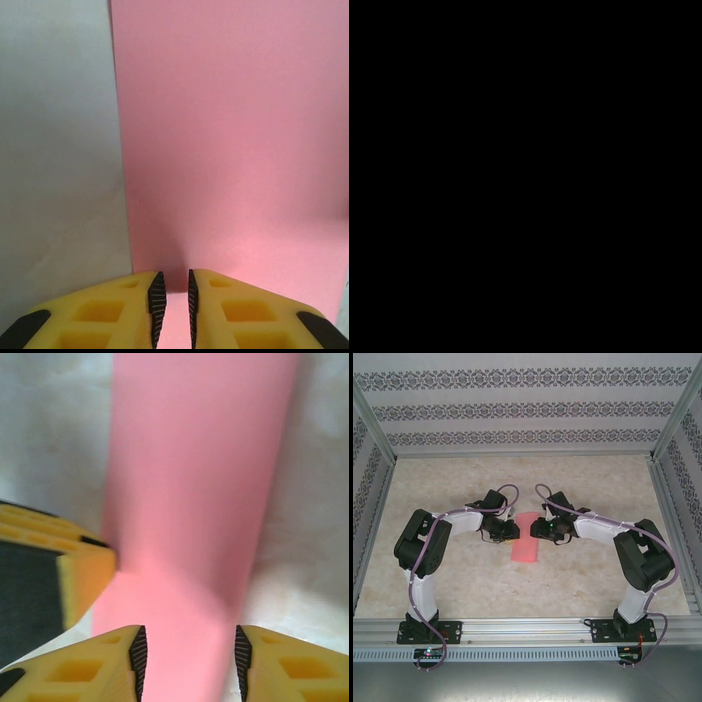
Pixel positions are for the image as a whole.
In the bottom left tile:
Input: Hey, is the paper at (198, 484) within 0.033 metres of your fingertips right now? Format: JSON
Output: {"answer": false}
